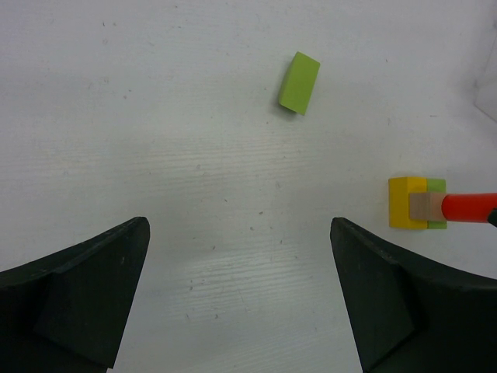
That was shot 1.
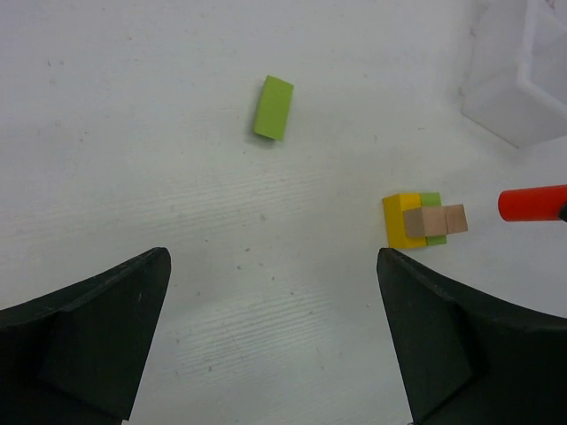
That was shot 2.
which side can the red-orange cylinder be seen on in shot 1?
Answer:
Right.
